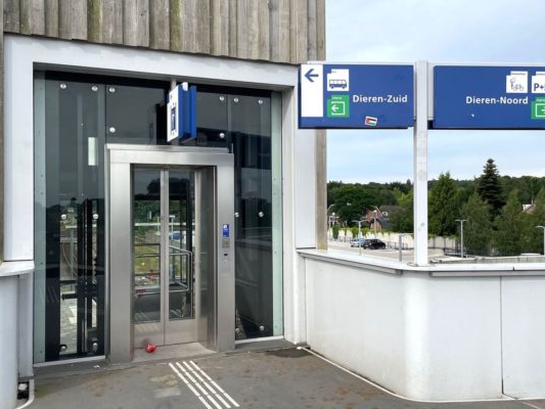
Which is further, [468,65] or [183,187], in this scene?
[183,187]

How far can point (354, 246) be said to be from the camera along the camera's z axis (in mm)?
74703

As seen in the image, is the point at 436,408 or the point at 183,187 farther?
the point at 183,187

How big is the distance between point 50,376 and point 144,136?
111 inches

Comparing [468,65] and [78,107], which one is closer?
[468,65]

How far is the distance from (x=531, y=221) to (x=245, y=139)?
55.3 metres

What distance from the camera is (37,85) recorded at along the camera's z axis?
5.74 metres

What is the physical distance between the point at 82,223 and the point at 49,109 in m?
1.31

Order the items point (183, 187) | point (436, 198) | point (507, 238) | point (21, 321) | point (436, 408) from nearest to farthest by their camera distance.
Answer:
point (436, 408)
point (21, 321)
point (183, 187)
point (507, 238)
point (436, 198)

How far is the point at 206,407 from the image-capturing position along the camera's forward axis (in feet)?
14.8

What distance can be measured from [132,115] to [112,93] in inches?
12.9

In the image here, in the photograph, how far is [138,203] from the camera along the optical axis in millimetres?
6318

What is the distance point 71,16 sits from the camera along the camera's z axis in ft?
18.4

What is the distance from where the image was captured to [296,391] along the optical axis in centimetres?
497

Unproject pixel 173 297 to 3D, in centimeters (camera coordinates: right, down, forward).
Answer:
(-125, 116, 657)

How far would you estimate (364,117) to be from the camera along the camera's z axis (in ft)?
16.5

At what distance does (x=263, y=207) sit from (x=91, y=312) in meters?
2.47

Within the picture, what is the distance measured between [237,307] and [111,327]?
5.34 feet

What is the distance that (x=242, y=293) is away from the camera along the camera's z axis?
6.73 metres

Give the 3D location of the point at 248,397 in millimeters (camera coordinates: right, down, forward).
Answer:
(-215, 1759, 4786)

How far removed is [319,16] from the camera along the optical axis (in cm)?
691

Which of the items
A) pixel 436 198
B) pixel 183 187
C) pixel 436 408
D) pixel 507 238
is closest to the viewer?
pixel 436 408

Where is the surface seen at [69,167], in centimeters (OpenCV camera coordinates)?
(-229, -42, 586)
